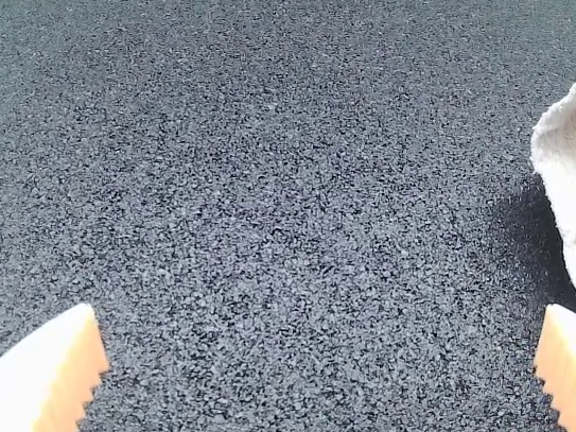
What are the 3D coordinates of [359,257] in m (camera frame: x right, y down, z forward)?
(0.024, 0.014, 0.197)

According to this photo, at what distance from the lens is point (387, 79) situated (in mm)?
248

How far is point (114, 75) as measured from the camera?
239 mm

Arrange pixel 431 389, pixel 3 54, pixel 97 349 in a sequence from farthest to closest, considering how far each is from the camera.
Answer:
1. pixel 3 54
2. pixel 431 389
3. pixel 97 349

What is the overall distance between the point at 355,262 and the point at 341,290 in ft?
0.039

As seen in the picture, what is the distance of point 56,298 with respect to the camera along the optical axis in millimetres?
180

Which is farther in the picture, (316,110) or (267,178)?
(316,110)

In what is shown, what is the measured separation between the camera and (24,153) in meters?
0.213

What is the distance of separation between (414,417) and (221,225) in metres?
0.091

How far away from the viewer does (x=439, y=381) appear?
0.570 feet

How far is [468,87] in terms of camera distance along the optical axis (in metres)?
0.250

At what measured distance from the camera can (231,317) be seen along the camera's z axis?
7.15 inches

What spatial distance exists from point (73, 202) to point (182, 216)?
4.3 cm

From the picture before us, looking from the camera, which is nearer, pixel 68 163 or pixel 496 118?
pixel 68 163

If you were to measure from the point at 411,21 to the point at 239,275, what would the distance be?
0.537 feet

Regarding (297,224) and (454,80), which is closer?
(297,224)

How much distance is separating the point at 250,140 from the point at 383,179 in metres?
0.052

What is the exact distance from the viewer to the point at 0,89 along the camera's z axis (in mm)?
232

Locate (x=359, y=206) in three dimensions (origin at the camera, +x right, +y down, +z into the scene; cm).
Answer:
(2.5, -0.3, 20.9)

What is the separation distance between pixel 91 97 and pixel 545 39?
9.26 inches

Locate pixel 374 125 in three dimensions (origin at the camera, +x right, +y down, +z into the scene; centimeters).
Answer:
(3.5, -3.6, 23.1)

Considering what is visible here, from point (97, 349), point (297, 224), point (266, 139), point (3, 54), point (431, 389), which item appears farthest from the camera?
point (3, 54)

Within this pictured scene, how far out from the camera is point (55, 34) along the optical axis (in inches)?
10.02
